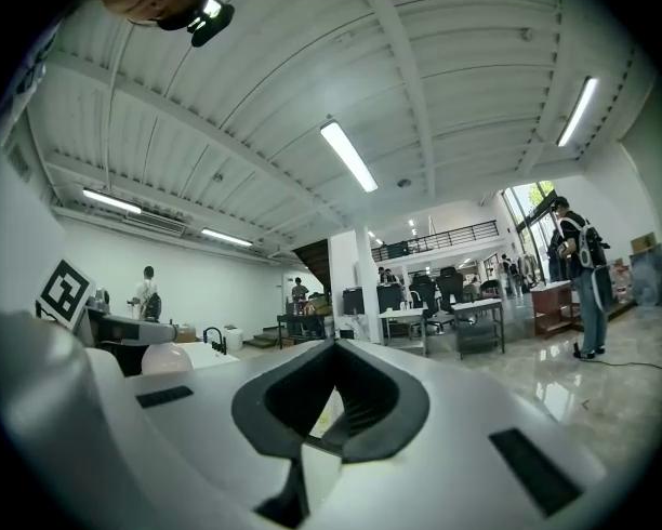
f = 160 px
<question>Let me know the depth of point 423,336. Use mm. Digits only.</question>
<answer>2453</answer>
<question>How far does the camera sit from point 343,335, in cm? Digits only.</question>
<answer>290.8</answer>
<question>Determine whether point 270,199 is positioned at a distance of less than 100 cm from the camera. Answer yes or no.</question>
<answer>No.</answer>
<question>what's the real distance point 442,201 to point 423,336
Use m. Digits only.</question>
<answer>2.597</answer>
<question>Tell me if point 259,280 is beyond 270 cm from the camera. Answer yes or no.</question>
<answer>Yes.</answer>
